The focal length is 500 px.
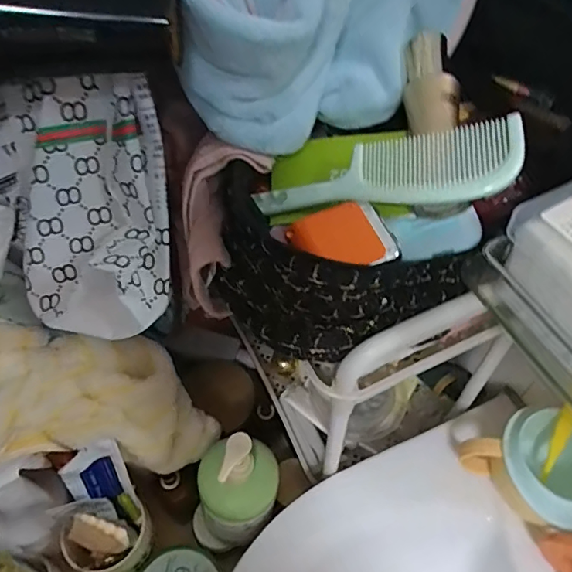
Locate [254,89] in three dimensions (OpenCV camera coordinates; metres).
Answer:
(-0.020, -0.124, 0.312)

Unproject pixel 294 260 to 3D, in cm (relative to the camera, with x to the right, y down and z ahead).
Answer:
(0.5, -1.5, 28.8)

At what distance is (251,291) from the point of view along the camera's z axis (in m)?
0.34

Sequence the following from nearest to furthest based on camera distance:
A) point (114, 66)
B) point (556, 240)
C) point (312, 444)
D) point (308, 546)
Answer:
point (556, 240) → point (114, 66) → point (308, 546) → point (312, 444)

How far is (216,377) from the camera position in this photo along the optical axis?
64.4 centimetres

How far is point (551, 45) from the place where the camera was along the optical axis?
1.265ft

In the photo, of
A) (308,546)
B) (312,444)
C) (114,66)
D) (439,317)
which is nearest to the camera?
(114,66)

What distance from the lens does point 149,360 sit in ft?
1.54

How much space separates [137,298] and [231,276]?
0.216 ft

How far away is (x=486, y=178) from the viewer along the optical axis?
29.2 cm

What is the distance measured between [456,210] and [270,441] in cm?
39.7

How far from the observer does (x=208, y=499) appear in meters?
0.45

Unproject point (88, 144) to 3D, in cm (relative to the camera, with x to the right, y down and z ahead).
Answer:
(-13.4, -9.5, 33.6)

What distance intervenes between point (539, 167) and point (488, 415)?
0.29m

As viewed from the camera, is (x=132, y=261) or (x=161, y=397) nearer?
(x=132, y=261)

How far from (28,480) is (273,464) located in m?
0.23

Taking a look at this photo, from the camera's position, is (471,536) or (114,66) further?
(471,536)

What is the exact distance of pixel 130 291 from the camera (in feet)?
1.08

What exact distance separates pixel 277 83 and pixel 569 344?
227 millimetres

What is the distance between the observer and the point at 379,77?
0.35 m

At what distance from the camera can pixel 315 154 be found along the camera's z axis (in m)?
0.37

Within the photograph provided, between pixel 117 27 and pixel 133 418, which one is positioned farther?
pixel 133 418

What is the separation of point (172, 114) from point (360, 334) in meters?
0.20
